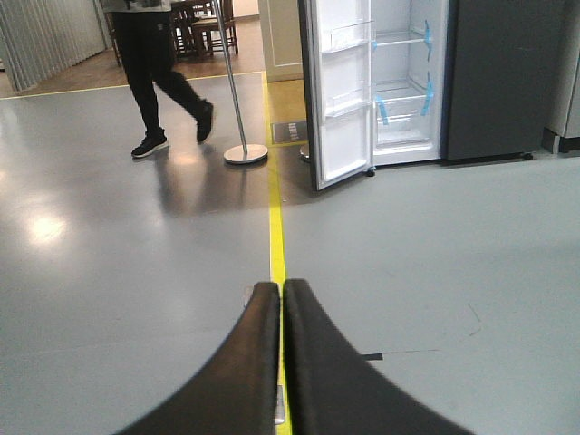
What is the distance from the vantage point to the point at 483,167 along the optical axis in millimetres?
2191

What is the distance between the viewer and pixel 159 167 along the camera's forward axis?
272.5 centimetres

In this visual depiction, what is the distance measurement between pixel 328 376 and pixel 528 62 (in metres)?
2.344

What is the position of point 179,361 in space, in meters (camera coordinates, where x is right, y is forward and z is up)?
(-0.286, 1.303, -0.468)

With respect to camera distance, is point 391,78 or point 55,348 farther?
point 391,78

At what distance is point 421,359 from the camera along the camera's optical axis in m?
1.208

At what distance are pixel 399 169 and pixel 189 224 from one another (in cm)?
108.4

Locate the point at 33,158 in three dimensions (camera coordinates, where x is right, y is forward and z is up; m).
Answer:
(-1.714, 3.158, 0.288)

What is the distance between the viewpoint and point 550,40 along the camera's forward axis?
198.9 centimetres

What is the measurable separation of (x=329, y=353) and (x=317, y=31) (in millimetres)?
1812

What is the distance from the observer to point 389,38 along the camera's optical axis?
244.7 cm

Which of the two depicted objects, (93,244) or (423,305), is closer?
(423,305)

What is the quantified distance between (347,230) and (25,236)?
58.92 inches

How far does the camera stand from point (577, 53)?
2.035m

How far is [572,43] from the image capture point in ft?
6.707

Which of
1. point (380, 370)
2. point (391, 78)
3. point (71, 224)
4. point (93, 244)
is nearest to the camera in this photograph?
point (380, 370)

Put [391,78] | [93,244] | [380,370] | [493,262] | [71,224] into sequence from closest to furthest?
[380,370]
[493,262]
[93,244]
[71,224]
[391,78]

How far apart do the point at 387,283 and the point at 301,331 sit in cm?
148.2

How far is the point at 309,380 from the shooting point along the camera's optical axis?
7.2 centimetres

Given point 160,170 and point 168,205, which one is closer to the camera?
point 168,205

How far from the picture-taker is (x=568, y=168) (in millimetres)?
2090

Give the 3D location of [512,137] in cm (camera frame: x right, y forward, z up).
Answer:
(113.7, 219.6, 30.2)

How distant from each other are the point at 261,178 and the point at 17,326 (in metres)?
1.286
